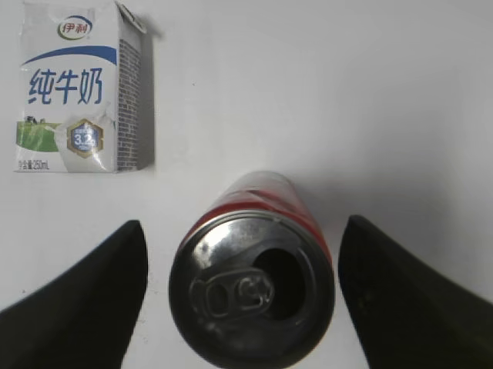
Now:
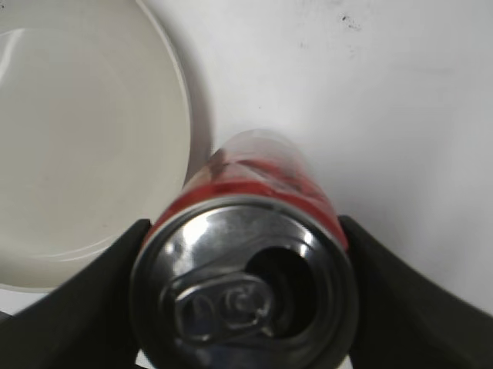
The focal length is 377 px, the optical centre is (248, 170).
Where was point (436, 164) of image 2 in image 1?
out of view
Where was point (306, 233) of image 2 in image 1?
moved
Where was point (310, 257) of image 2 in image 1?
moved
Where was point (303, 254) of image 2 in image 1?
moved
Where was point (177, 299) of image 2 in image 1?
moved
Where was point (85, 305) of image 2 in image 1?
on the gripper
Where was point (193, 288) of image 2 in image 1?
moved
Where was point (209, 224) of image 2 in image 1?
moved
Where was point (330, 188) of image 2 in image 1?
out of view
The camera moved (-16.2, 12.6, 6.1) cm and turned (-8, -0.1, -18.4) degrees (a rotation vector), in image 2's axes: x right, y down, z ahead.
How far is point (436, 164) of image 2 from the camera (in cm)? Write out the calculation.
Match in image 1: out of view, so can't triangulate
Estimated depth ≈ 23.5 cm
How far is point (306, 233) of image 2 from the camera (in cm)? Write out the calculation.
Match in image 1: it moved, so can't triangulate
Estimated depth ≈ 8.6 cm
